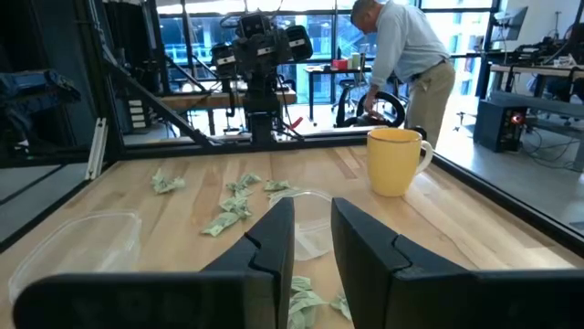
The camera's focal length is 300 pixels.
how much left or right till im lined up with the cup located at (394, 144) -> 15.2 centimetres right
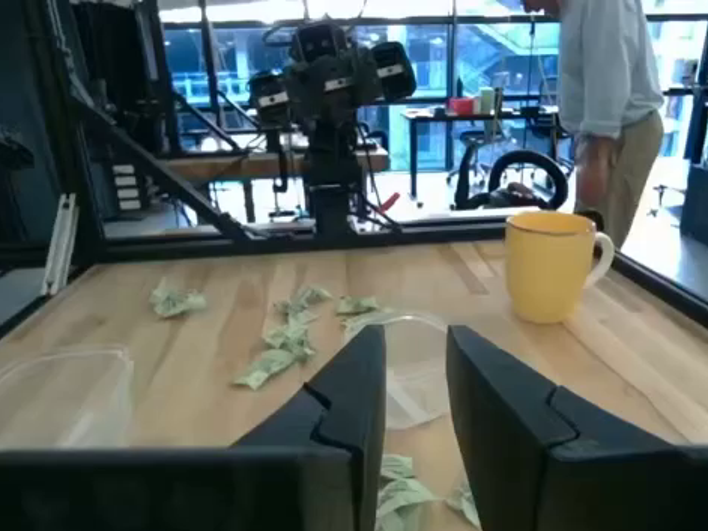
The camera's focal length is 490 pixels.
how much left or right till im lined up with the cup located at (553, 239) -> 15.5 centimetres right
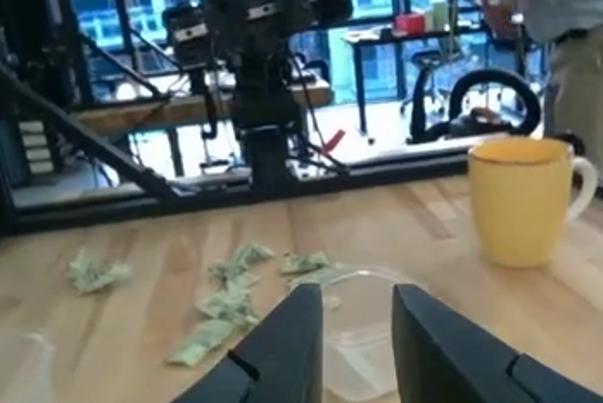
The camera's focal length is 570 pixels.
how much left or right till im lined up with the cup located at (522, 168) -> 15.8 centimetres right
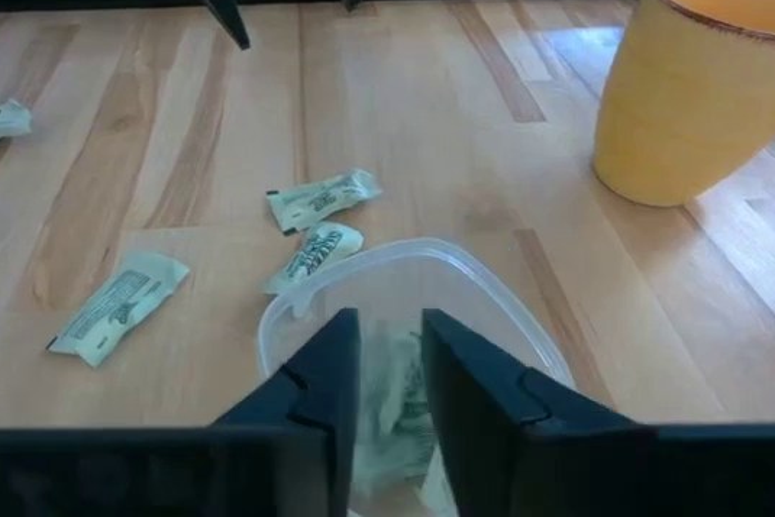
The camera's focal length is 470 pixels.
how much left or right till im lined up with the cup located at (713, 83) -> 14.3 centimetres right
